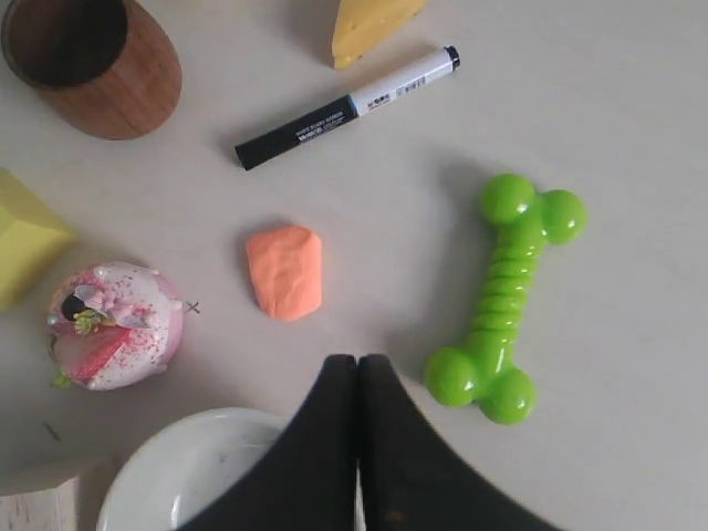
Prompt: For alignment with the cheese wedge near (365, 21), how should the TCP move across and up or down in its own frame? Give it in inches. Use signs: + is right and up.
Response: (0.4, 3.3)

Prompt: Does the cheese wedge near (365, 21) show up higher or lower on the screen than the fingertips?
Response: higher

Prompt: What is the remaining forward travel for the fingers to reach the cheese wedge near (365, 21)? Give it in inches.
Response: 9.5

